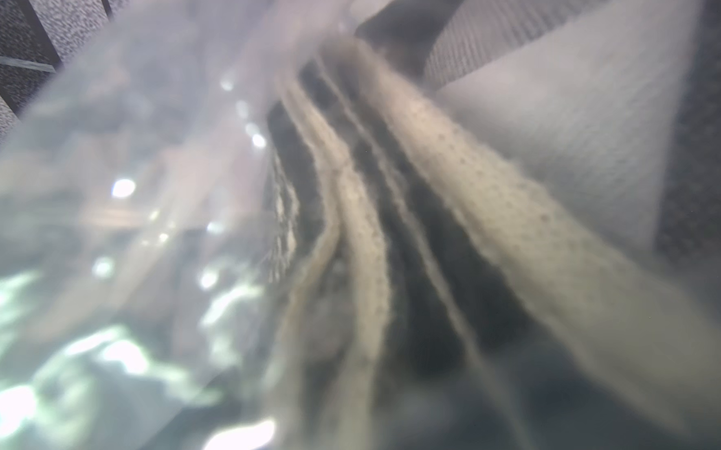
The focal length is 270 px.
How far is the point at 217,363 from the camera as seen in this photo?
0.849 ft

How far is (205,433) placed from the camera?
0.073 metres

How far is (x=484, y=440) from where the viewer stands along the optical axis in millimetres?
103

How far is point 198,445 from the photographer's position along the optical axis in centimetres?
7.0

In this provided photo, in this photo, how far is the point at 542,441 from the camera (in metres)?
0.063

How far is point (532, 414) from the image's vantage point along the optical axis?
94 millimetres

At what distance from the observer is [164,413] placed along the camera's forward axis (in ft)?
0.828

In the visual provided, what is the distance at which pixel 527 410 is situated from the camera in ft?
0.310

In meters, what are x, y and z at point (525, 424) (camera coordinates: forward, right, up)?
(0.069, 0.040, -0.046)

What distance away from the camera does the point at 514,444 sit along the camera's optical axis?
0.239ft
